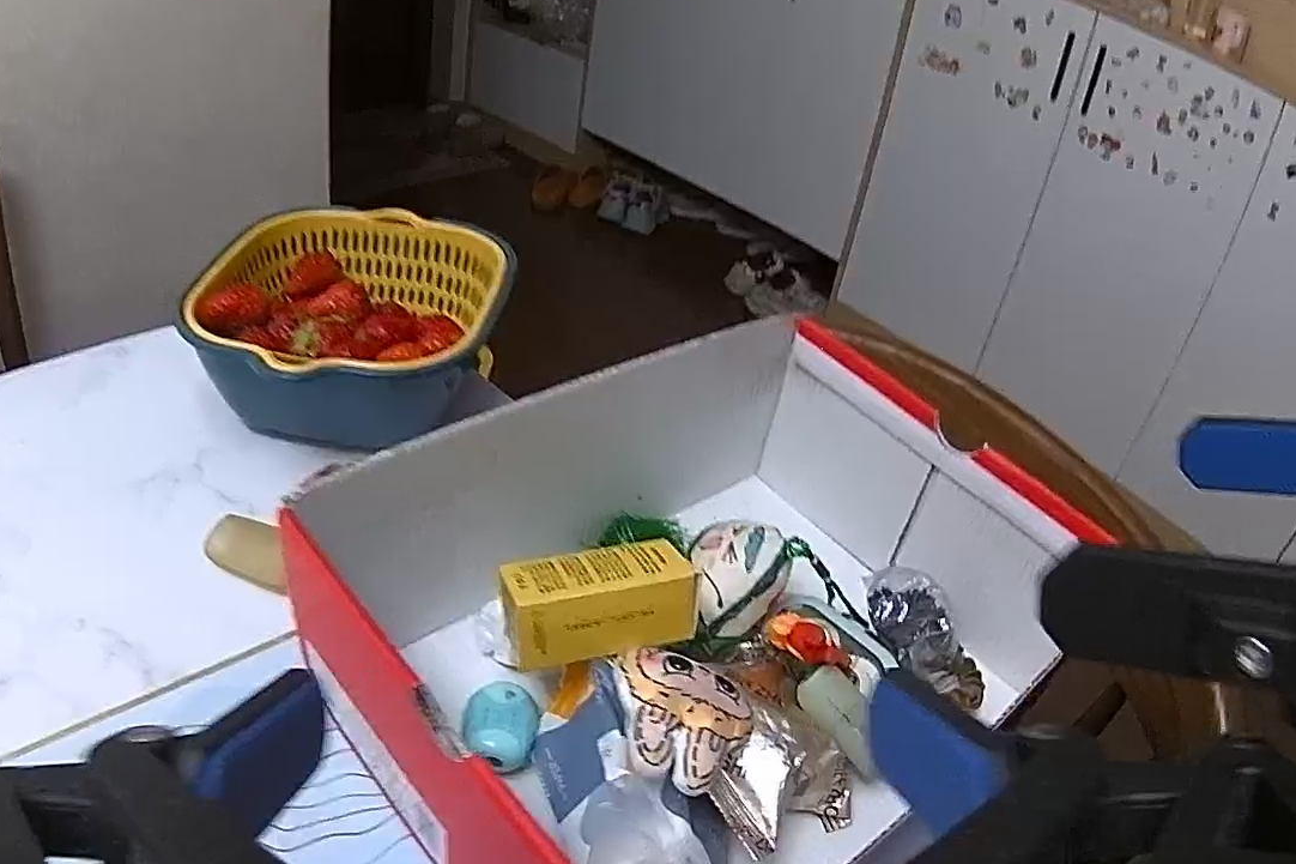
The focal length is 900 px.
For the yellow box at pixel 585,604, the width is 4 centimetres.
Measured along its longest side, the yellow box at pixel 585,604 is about 7 centimetres.
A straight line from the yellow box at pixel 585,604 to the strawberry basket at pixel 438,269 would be 30 centimetres long.
